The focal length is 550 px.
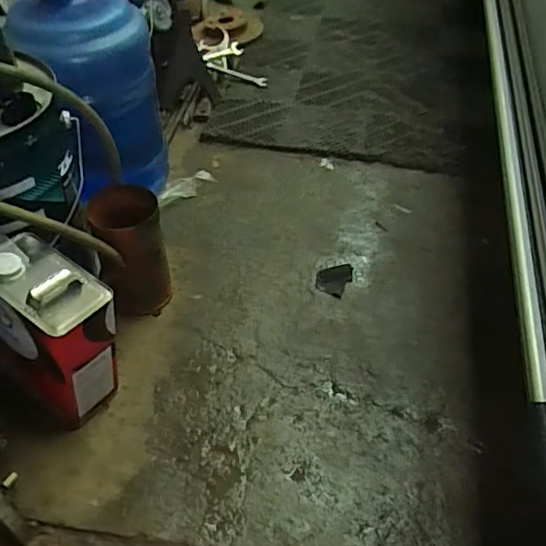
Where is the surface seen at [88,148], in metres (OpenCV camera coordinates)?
(-0.326, -0.219, 0.983)

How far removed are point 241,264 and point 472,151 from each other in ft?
2.20

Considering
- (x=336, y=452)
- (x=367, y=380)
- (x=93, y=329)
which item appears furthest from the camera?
(x=367, y=380)

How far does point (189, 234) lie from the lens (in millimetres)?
1137

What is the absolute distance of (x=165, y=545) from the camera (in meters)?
0.74

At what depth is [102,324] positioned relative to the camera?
0.74 metres

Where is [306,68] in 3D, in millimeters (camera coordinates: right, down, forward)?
(99, -603, 1665)

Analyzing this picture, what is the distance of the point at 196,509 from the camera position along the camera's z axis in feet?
2.54

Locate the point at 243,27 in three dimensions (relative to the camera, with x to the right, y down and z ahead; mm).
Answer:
(-91, -747, 1728)

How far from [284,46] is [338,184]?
2.091 ft

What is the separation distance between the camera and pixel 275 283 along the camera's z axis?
107.7 centimetres

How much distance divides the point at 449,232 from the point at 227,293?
47.8 cm

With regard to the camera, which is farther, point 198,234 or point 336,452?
point 198,234

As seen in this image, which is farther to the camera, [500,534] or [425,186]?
[425,186]

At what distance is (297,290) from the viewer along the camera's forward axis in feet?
3.50

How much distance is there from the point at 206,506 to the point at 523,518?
43.6 cm

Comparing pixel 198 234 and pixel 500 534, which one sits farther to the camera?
pixel 198 234

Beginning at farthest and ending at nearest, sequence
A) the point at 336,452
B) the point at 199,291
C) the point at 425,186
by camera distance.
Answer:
the point at 425,186
the point at 199,291
the point at 336,452

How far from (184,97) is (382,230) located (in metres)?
0.66

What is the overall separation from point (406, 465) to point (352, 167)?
2.433 ft

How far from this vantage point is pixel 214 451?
32.82 inches

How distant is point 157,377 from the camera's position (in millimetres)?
919

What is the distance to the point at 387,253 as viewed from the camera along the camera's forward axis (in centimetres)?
113.2
